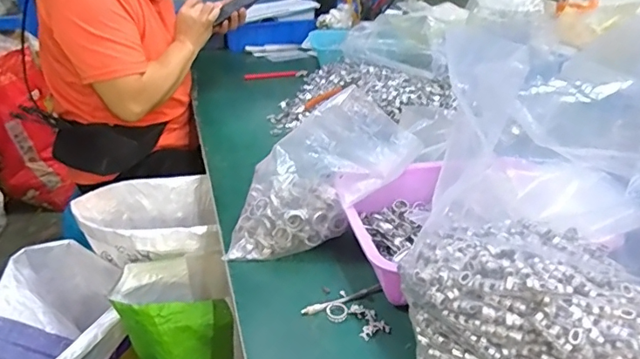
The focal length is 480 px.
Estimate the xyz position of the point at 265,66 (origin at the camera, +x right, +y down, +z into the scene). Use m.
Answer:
(-0.161, -0.334, 1.434)

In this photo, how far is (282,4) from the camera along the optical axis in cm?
149.6

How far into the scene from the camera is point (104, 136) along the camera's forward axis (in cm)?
99.3

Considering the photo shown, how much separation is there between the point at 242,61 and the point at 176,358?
962 millimetres

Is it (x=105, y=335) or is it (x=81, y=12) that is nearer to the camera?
(x=105, y=335)

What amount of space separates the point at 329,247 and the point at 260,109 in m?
0.542

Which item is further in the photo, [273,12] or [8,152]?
[8,152]

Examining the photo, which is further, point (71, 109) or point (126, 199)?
point (71, 109)

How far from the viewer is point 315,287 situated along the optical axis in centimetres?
57.7

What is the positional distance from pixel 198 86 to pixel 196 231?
0.518m

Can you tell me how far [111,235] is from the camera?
785mm

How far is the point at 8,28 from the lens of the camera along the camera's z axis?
243.3cm

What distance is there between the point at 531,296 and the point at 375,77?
81.8 centimetres

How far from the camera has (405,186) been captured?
66.6cm

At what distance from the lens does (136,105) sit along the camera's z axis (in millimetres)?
909

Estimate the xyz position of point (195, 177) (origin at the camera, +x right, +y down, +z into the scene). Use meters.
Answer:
(-0.231, -0.004, 0.903)

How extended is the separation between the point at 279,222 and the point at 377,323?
0.171 meters

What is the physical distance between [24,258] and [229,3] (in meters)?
0.692

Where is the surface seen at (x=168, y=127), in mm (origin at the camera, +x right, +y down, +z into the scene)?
(-341, -117, 1094)

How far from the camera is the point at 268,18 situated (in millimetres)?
1441

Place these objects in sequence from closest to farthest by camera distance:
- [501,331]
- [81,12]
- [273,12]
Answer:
[501,331]
[81,12]
[273,12]

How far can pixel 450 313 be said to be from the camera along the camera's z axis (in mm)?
368

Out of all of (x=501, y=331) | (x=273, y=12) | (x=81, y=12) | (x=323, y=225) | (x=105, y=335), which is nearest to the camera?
(x=501, y=331)
